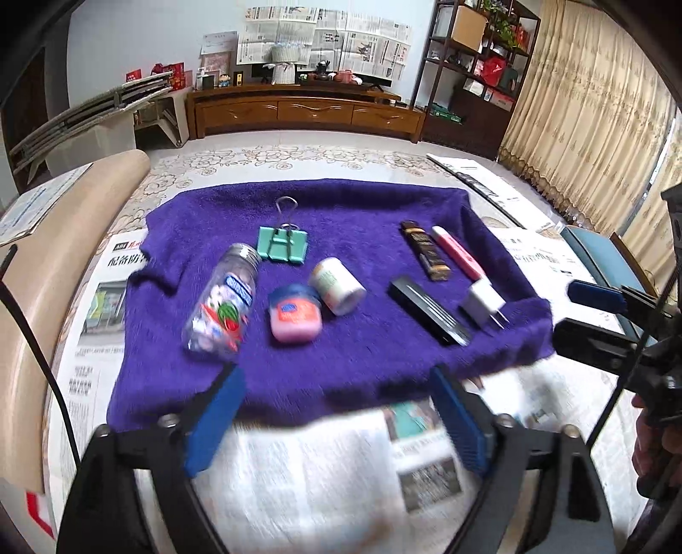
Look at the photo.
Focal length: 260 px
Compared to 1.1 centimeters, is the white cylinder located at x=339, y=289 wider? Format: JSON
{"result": true}
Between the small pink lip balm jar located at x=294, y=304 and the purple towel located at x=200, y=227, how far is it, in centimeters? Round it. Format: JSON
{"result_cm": 14}
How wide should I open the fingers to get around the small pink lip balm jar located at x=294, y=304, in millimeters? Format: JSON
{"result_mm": 33}
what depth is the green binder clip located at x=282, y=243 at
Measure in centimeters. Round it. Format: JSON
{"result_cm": 22}
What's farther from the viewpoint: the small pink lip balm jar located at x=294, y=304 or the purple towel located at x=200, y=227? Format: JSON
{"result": "purple towel"}
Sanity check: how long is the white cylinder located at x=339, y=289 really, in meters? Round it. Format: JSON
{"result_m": 0.04}
